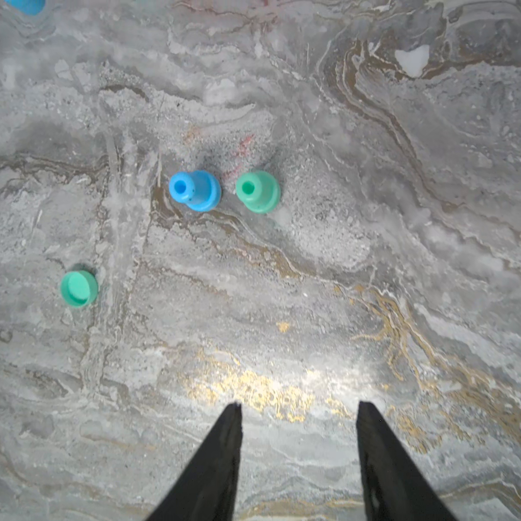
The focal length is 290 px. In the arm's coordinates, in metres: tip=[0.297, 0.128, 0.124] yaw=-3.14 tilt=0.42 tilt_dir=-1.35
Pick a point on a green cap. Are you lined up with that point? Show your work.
Green cap: at (78, 285)
Spot straight below the gripper: (320, 321)
Error right in the picture ≈ -0.187 m
Error up in the picture ≈ 0.020 m
Picture right, in the arm's axes = (cos(yaw), sin(yaw)) = (cos(-3.14), sin(-3.14)) = (-1.000, -0.002)
Picture up, in the arm's axes = (-sin(yaw), cos(yaw)) = (0.002, -1.000)
Move = error right × picture right + error up × picture up = -0.187 × (-1.000, -0.002) + 0.020 × (0.002, -1.000) = (0.187, -0.020) m
Goal = tip + move = (0.297, 0.128) + (0.187, -0.020) = (0.484, 0.108) m
Distance to move = √(0.187² + (-0.020)²) = 0.188 m
Lined up (within 0.02 m)? 0.188 ≥ 0.02, so no
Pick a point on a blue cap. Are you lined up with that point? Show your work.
Blue cap: at (194, 187)
Spot straight below the gripper: (320, 321)
Error right in the picture ≈ -0.076 m
Error up in the picture ≈ 0.084 m
Picture right, in the arm's axes = (cos(yaw), sin(yaw)) = (cos(-3.14), sin(-3.14)) = (-1.000, -0.002)
Picture up, in the arm's axes = (-sin(yaw), cos(yaw)) = (0.002, -1.000)
Move = error right × picture right + error up × picture up = -0.076 × (-1.000, -0.002) + 0.084 × (0.002, -1.000) = (0.076, -0.084) m
Goal = tip + move = (0.297, 0.128) + (0.076, -0.084) = (0.373, 0.044) m
Distance to move = √(0.076² + (-0.084)²) = 0.113 m
Lined up (within 0.02 m)? 0.113 ≥ 0.02, so no
